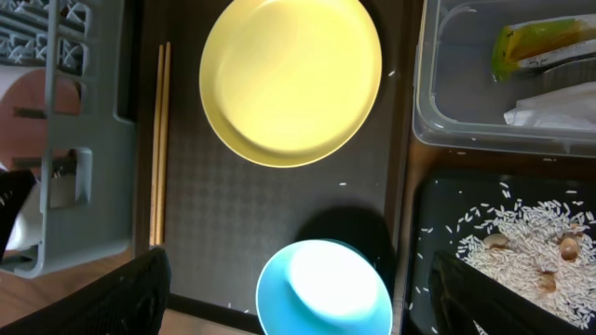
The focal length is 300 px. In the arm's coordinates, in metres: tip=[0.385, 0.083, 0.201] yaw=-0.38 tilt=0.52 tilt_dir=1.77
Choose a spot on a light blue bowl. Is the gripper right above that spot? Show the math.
Light blue bowl: pixel (289, 317)
Where the gripper would land: (359, 202)
Offset right in the picture ≈ -0.061 m
Offset up in the picture ≈ -0.111 m
Picture right, in the arm's axes = (cos(yaw), sin(yaw)) = (cos(-0.38), sin(-0.38)) = (0.929, -0.371)
Picture up, in the arm's axes = (-sin(yaw), cos(yaw)) = (0.371, 0.929)
Move = offset right * picture right + offset up * picture up = -0.061 * (0.929, -0.371) + (-0.111) * (0.371, 0.929) = (-0.098, -0.080) m
Target = tip + move = (0.385, 0.083) + (-0.098, -0.080) = (0.287, 0.003) m
Distance to move = sqrt((-0.098)^2 + (-0.080)^2) = 0.127 m
Lined up (within 0.02 m)? 0.127 >= 0.02, so no
